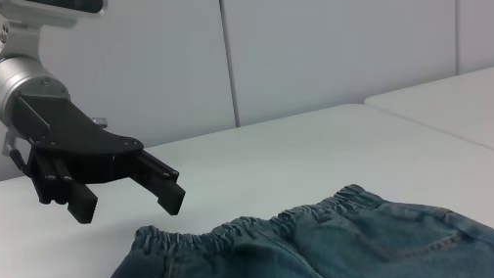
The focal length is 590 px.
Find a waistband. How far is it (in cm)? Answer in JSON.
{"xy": [351, 199], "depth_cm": 55.1}
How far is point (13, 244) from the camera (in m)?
0.627
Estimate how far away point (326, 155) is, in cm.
73.5
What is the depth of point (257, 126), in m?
0.897
